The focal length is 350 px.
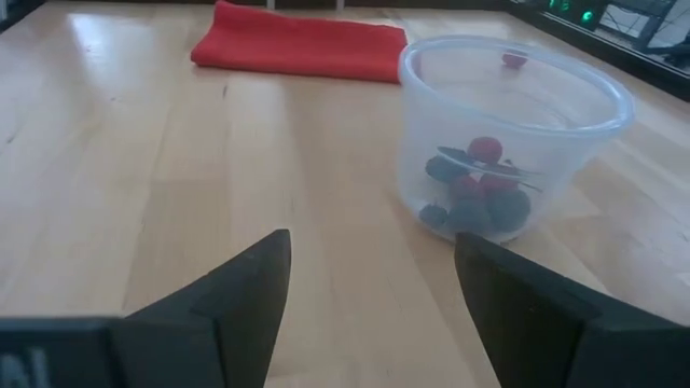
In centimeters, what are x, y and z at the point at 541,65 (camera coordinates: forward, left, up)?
(20.8, -11.7, 7.8)

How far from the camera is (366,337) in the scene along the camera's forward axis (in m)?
0.157

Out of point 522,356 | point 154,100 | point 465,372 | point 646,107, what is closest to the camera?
point 522,356

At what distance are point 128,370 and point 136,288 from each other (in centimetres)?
15.0

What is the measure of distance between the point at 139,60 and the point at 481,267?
399 mm

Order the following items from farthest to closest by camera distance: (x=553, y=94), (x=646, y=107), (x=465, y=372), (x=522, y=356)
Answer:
(x=646, y=107)
(x=553, y=94)
(x=465, y=372)
(x=522, y=356)

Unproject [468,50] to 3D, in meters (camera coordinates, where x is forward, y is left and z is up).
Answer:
(0.211, -0.074, 0.089)

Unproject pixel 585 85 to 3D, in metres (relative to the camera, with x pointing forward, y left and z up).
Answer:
(0.188, -0.130, 0.060)

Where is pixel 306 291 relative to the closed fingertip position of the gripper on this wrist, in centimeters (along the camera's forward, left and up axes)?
(6.3, 3.0, -2.9)

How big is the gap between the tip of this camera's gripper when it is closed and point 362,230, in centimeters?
9.7

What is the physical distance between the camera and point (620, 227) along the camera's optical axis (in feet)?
0.736

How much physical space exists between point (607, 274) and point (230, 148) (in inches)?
9.99

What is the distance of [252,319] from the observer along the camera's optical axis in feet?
0.245

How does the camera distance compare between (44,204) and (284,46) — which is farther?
(284,46)

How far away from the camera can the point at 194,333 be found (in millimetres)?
53

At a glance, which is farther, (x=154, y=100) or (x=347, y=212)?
(x=154, y=100)

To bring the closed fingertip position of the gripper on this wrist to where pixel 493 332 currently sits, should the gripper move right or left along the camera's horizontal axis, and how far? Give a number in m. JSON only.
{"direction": "right", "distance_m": 0.025}

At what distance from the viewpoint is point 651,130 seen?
328mm

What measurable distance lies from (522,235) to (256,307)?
0.186 m

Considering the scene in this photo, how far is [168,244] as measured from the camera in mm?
187

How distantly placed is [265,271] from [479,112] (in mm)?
112

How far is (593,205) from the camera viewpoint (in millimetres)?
240

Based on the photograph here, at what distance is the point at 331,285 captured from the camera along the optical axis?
0.177 m

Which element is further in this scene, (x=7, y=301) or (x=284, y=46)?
(x=284, y=46)

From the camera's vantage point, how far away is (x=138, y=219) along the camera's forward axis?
0.650 ft

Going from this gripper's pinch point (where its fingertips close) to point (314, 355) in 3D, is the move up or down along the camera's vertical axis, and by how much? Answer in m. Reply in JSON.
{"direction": "down", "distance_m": 0.050}

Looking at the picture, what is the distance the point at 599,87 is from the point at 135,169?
0.914 ft
